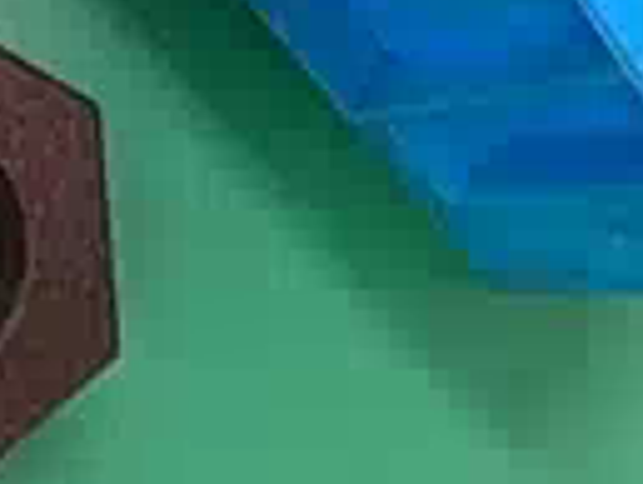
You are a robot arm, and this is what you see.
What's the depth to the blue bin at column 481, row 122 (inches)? 10.8 inches.
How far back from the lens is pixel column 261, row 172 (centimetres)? 28.9 centimetres.
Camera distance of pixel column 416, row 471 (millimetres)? 318 millimetres.
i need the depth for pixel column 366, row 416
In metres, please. 0.308 metres.
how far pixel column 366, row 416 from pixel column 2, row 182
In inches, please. 5.6 inches.
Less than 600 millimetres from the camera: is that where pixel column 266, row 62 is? Yes.
